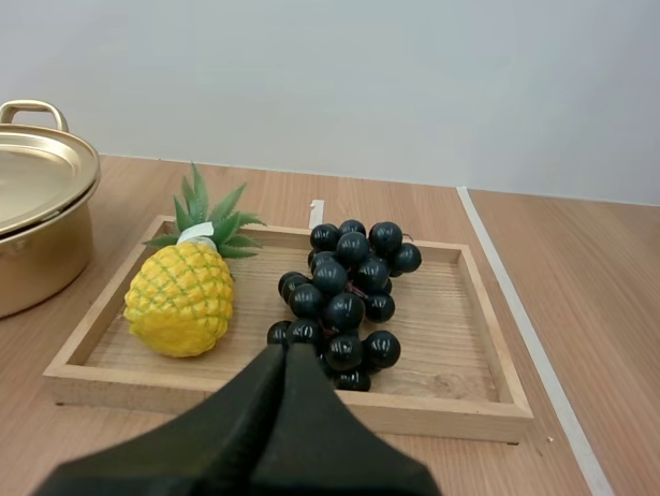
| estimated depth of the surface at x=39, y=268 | 27 centimeters |
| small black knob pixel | can't see any small black knob |
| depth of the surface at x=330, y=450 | 6 centimeters |
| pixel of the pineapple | x=184, y=298 |
